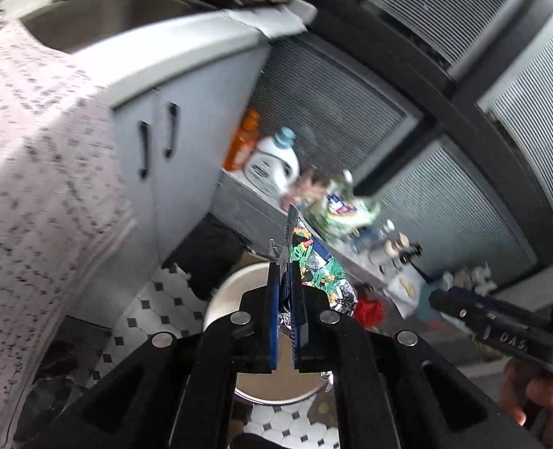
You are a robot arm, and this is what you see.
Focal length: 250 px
Could you estimate how far the surface at x=480, y=264 is from the camera? Answer in a sentence.

From the lens, the surface at x=480, y=264 is about 77.9 cm away.

please estimate depth for the surface at x=301, y=183
Tell me briefly.

The depth at the surface at x=301, y=183 is 82.2 cm.

Report the depth value at the surface at x=108, y=331. Tell me briefly.

The depth at the surface at x=108, y=331 is 71.0 cm.

Which of these is closer to the viewer: the surface at x=86, y=215 or the surface at x=349, y=57? Answer in a sentence.

Between the surface at x=86, y=215 and the surface at x=349, y=57, the one more in the foreground is the surface at x=86, y=215.

What's the depth to the surface at x=481, y=156? Answer in a sentence.

From where the picture was taken, the surface at x=481, y=156 is about 50.6 cm away.

Tell me the distance from the camera to the surface at x=350, y=162. Answer in a sentence.

Measured from the camera, the surface at x=350, y=162 is 77.8 cm away.

The surface at x=481, y=156 is how far from the surface at x=480, y=264? Answer in a sentence.

The segment joining the surface at x=480, y=264 and the surface at x=481, y=156 has a length of 53.1 cm.

